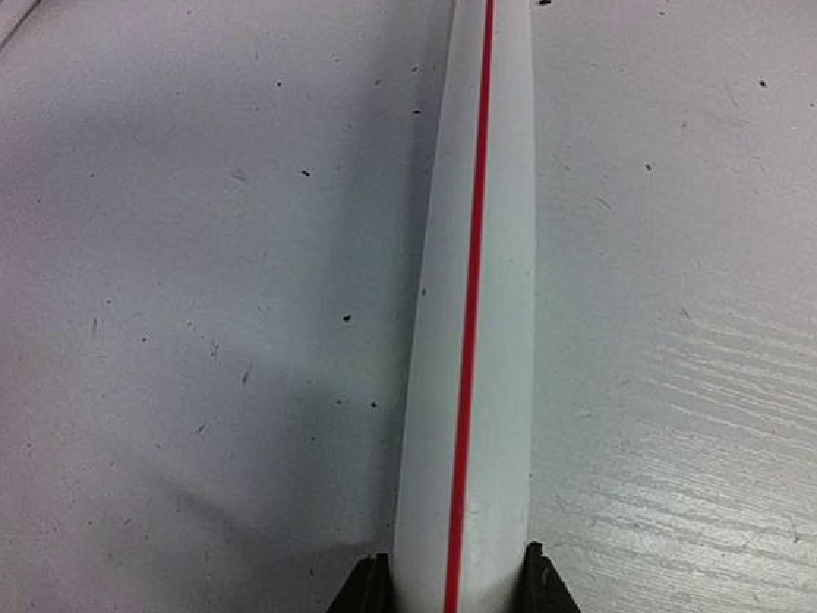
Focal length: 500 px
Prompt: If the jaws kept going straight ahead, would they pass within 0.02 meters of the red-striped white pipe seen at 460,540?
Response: Yes.

